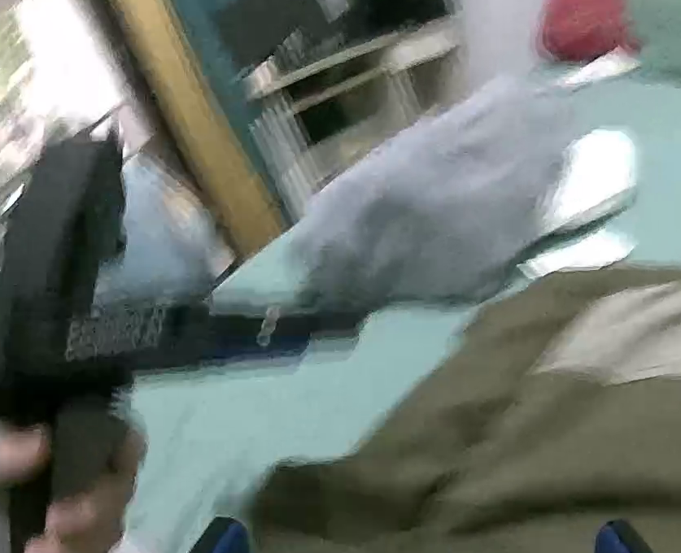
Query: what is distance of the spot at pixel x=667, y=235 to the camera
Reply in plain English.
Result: 429 millimeters.
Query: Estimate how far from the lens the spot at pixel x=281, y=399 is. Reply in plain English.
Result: Looks like 473 millimeters.
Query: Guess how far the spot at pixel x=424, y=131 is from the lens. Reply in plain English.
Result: Approximately 467 millimeters.
